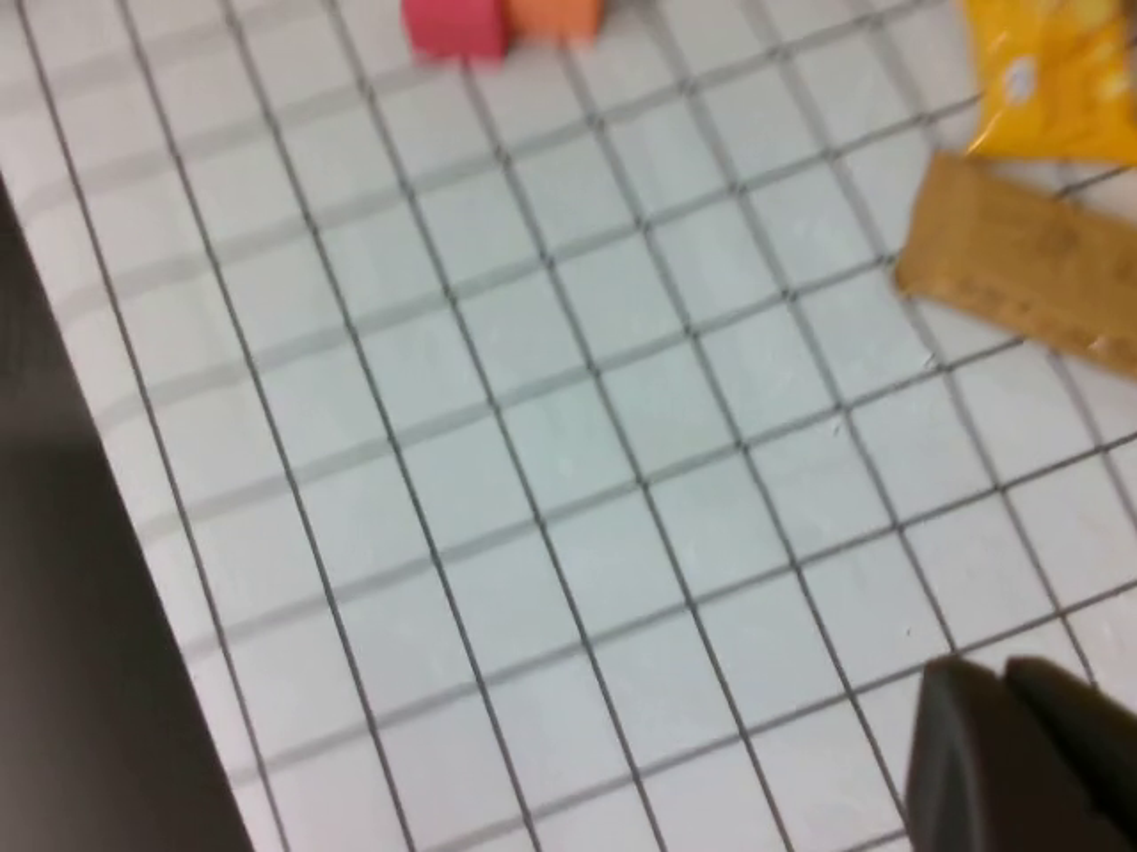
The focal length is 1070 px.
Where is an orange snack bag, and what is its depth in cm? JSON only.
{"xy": [1052, 54], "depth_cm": 40.0}
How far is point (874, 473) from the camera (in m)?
0.393
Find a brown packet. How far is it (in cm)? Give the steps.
Position in the image: (1013, 256)
Edge pixels: (1011, 329), (1058, 201)
Apparent size = sqrt((1058 - 1011)^2 + (329 - 201)^2) = 136 px
Real size ≈ 5.1 cm
Depth = focal length * real size / apparent size = 1070 * 5.1 / 136 = 40.1 cm
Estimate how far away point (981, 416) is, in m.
0.397
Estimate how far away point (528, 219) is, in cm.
41.8
